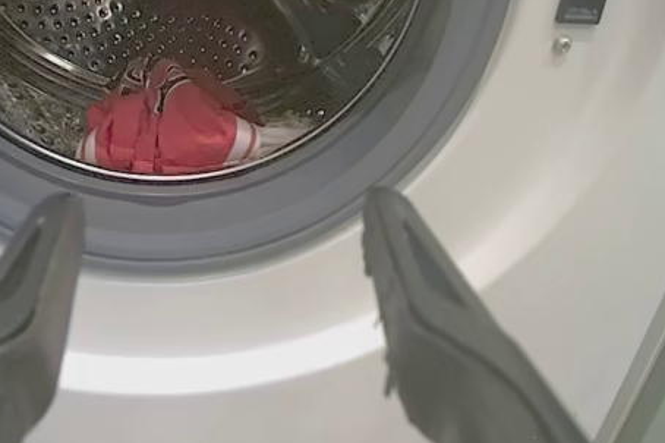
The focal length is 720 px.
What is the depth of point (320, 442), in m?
0.479
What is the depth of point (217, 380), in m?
0.448
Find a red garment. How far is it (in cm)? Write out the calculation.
Position in the image: (164, 129)
Edge pixels: (87, 116), (242, 116)
Span in the image = 242 - 87 = 155 px
Real span ≈ 11.4 cm
Depth = focal length · real span / span in the image = 720 · 11.4 / 155 = 53.0 cm
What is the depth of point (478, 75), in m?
0.361
